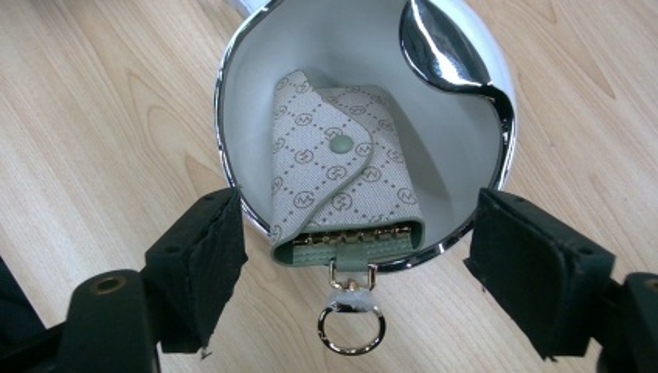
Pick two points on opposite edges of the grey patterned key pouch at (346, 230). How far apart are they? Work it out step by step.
True size ≈ 16.3 cm
Endpoints: (343, 353), (350, 87)
Apparent size = √((350 − 343)² + (353 − 87)²) = 266 px
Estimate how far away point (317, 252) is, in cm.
14.5
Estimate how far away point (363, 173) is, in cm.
14.5
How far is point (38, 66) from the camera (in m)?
0.227
